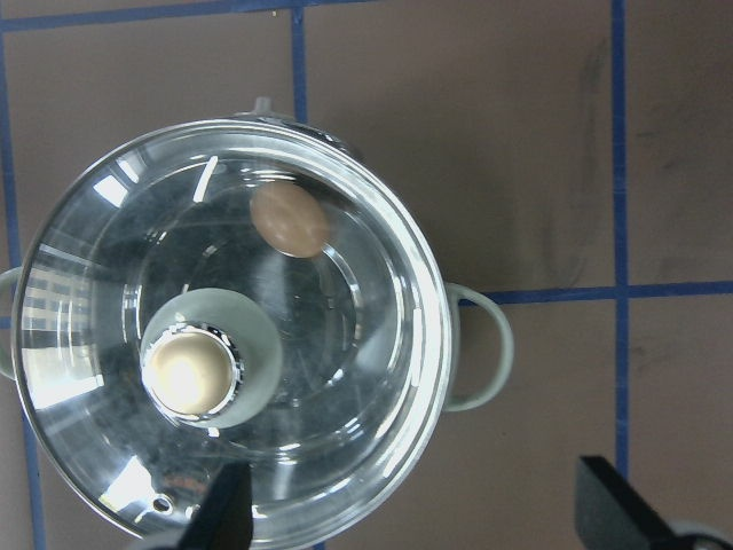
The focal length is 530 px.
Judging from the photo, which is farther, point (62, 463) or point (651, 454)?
point (651, 454)

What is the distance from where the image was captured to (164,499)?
11.97 inches

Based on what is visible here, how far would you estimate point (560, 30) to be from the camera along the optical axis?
0.396 metres

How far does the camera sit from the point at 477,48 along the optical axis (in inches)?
15.76

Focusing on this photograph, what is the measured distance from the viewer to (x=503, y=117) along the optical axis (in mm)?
403

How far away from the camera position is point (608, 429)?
415 mm

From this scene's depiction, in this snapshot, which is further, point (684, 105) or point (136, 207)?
point (684, 105)

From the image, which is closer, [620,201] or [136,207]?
[136,207]

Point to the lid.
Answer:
(343, 379)

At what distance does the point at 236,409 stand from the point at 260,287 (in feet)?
0.440

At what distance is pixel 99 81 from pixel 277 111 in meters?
0.144

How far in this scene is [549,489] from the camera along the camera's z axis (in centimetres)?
42.0

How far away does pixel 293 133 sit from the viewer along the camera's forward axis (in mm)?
277

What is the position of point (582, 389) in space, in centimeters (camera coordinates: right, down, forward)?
(16.3, 9.2, 41.4)

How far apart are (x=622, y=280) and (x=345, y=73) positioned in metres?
0.266

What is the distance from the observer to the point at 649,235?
0.404m

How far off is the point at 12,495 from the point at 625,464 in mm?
506

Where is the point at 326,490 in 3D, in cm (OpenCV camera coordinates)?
(-2.6, 12.4, 29.8)
